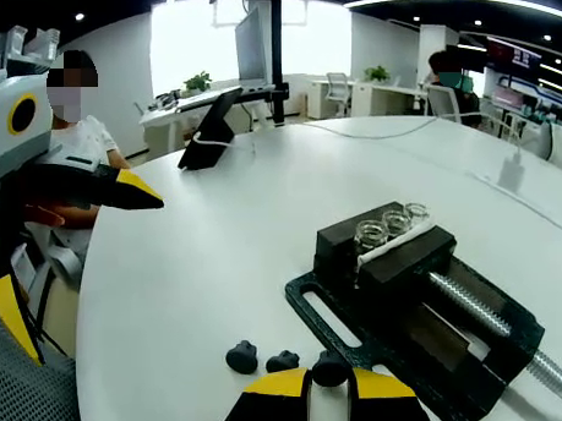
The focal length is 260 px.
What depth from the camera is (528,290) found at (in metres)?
0.143

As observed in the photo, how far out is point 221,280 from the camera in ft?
0.648

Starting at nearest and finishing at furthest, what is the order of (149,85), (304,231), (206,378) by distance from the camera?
(206,378), (304,231), (149,85)

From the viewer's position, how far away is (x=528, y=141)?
62.04 inches

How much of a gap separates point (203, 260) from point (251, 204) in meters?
0.099

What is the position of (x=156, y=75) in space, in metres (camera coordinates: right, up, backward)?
(-2.038, 2.166, -3.371)

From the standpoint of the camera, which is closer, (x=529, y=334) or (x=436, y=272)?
(x=529, y=334)

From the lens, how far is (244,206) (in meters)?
0.300

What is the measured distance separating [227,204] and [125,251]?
0.132 m

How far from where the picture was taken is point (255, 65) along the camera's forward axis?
0.718 meters

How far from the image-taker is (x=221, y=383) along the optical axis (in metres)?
0.123

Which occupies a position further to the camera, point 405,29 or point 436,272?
point 405,29

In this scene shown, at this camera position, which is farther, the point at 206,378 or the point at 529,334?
the point at 206,378

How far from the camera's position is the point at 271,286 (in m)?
0.187

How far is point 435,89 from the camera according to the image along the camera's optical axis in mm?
1692

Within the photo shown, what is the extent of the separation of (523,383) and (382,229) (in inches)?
5.81

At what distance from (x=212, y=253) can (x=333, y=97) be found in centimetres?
439.9

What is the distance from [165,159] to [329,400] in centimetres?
53.9

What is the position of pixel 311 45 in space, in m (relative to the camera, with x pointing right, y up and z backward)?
(0.408, 3.016, -4.022)

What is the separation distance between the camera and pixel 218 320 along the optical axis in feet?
0.538

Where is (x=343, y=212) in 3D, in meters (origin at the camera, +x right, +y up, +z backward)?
(0.066, -0.002, -0.271)

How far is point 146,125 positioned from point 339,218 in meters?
2.035

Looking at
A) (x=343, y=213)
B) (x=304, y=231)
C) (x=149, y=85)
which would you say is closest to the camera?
(x=304, y=231)
